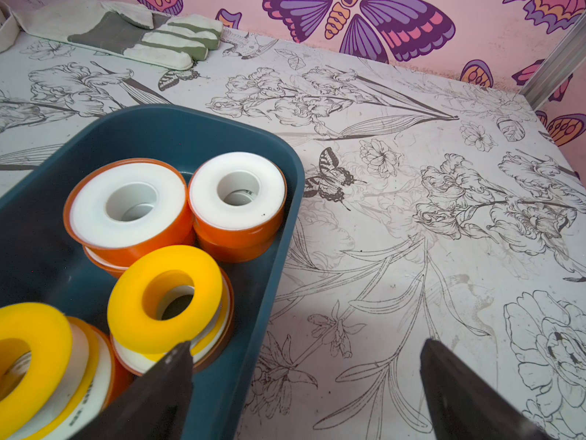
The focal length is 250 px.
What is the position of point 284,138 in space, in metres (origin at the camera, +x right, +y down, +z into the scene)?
(-0.010, -0.096, 0.308)

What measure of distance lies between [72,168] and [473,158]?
433 mm

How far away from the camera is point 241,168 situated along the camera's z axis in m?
0.198

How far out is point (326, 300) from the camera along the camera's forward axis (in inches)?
8.15

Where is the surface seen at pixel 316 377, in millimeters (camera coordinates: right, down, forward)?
(17, 105, 178)

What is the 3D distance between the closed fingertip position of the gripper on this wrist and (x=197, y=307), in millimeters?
76

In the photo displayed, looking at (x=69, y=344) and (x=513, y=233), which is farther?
(x=513, y=233)

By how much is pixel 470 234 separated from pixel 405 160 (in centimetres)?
11.2

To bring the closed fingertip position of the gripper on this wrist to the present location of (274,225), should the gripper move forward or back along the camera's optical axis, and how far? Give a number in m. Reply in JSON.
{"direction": "forward", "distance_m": 0.091}

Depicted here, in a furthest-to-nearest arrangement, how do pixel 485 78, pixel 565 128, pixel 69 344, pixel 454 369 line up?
pixel 485 78 → pixel 565 128 → pixel 69 344 → pixel 454 369

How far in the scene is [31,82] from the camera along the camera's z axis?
31.1cm

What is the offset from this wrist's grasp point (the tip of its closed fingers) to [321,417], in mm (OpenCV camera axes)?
(13, 74, 70)

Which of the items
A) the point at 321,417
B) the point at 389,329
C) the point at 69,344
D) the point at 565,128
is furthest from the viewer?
the point at 565,128

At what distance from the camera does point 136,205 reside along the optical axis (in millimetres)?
194

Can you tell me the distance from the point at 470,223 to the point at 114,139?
35.4 centimetres

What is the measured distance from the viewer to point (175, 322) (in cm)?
13.7

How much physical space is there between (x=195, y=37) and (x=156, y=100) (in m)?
0.139

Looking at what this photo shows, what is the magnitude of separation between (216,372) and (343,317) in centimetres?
10.0

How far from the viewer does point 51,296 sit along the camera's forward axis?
0.185m

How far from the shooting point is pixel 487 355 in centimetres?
19.5

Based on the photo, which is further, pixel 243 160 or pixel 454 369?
pixel 243 160

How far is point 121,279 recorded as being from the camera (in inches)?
5.79

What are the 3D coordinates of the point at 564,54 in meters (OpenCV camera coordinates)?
(0.482, -0.273, 0.402)

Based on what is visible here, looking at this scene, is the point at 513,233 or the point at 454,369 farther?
the point at 513,233

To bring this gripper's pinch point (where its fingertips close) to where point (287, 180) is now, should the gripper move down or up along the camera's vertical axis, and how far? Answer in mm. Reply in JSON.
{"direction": "up", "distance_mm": 81}

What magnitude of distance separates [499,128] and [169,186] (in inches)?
18.61

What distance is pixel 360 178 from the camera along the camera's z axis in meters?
0.286
